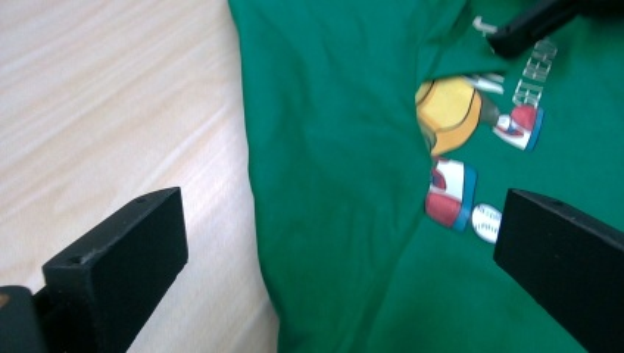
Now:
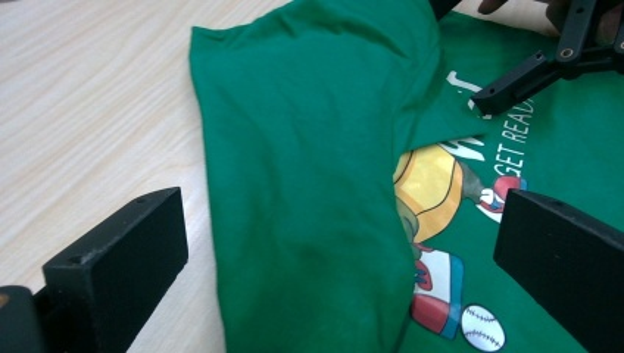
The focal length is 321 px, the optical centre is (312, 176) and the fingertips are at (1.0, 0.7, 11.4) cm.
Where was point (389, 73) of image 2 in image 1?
[416, 5]
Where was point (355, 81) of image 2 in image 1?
[384, 11]
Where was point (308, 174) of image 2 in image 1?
[336, 85]
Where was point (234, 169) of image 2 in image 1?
[269, 74]
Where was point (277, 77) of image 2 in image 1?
[311, 3]
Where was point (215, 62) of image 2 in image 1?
out of view
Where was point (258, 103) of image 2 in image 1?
[292, 23]
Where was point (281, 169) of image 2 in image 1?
[312, 79]
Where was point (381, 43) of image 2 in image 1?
out of view
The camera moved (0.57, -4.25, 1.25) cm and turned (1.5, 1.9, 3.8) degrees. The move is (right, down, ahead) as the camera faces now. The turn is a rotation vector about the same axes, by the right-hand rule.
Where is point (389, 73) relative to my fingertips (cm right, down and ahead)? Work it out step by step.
Same point in image 1: (416, 5)
Lens distortion: small
With the camera's turn undone = (416, 5) rotated by (-1.5, -1.9, -3.8) degrees = (392, 11)
Disparity in y = 11 - 73 = -62 px
Pixels from centre = 11 - 176 = -165 px
Depth = (focal length × move down - pixels from centre × move ahead) / disparity = (321 × (-4.25) - (-165) × 1.25) / (-62) = (-1364.25 - (-206.25)) / (-62) = -1158 / (-62) = 18.7 cm
Right of the camera = (x - centre x) × depth / focal length = (389 - 312) × 18.7 / 321 = 4.5 cm
Down from the camera = (y - centre y) × depth / focal length = (73 - 176) × 18.7 / 321 = -6.0 cm
From the fingertips = (right, down, depth) - fingertips = (4.5, -6.0, 18.7) - (1.0, 0.7, 11.4) = (3.5, -6.7, 7.3) cm
If I closed now, would that point be between the fingertips? no
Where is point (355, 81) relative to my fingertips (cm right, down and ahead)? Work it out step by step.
Same point in image 1: (384, 11)
Lens distortion: small
With the camera's turn undone = (384, 11) rotated by (-1.5, -1.9, -3.8) degrees = (361, 19)
Disparity in y = 19 - 81 = -62 px
Pixels from centre = 19 - 176 = -157 px
Depth = (focal length × move down - pixels from centre × move ahead) / disparity = (321 × (-4.25) - (-157) × 1.25) / (-62) = (-1364.25 - (-196.25)) / (-62) = -1168 / (-62) = 18.8 cm
Right of the camera = (x - centre x) × depth / focal length = (355 - 312) × 18.8 / 321 = 2.5 cm
Down from the camera = (y - centre y) × depth / focal length = (81 - 176) × 18.8 / 321 = -5.6 cm
From the fingertips = (right, down, depth) - fingertips = (2.5, -5.6, 18.8) - (1.0, 0.7, 11.4) = (1.5, -6.3, 7.4) cm
If I closed now, would that point be between the fingertips? no
